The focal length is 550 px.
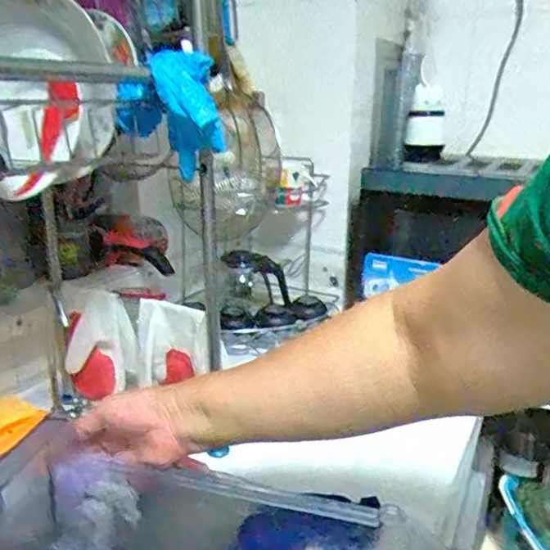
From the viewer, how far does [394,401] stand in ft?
1.296

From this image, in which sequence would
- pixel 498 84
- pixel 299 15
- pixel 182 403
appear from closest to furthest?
pixel 182 403 → pixel 299 15 → pixel 498 84

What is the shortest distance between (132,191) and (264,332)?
33.3 cm

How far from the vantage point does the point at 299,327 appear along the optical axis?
101.8 cm

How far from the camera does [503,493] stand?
1089 millimetres

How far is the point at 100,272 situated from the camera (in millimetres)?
933

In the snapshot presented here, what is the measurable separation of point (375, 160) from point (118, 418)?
79.3 cm

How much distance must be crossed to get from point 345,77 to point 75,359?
64.6cm

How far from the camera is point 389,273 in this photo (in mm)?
974

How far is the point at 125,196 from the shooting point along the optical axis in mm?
888

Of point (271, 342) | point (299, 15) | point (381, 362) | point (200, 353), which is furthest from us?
point (271, 342)

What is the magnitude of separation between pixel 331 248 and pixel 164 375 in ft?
1.578

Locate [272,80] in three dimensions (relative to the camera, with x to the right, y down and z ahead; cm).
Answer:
(-0.3, -28.3, 79.7)

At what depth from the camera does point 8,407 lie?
72.0cm

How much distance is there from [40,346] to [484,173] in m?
0.776

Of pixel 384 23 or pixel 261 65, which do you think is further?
pixel 384 23

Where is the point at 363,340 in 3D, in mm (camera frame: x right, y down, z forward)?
(65, 48, 401)

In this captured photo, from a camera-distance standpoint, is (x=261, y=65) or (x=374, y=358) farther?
(x=261, y=65)

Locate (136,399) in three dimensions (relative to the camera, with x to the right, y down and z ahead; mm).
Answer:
(-122, 110, 481)

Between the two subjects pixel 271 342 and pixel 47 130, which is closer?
pixel 47 130

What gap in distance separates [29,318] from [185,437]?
0.436 m

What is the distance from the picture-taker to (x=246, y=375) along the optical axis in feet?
1.466

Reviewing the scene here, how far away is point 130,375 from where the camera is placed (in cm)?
78.6
